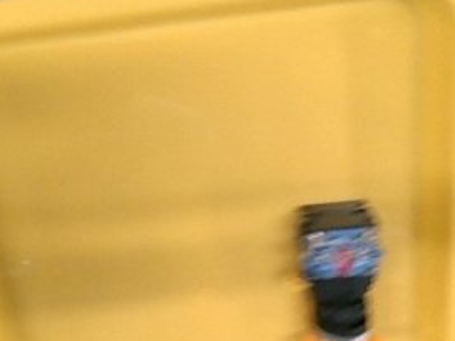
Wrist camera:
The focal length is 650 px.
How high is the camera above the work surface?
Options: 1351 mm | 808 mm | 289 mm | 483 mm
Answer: 289 mm
